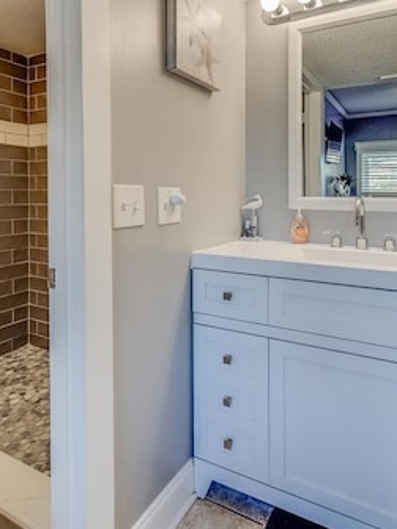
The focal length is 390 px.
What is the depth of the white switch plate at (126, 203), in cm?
114.4
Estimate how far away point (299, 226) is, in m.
1.80
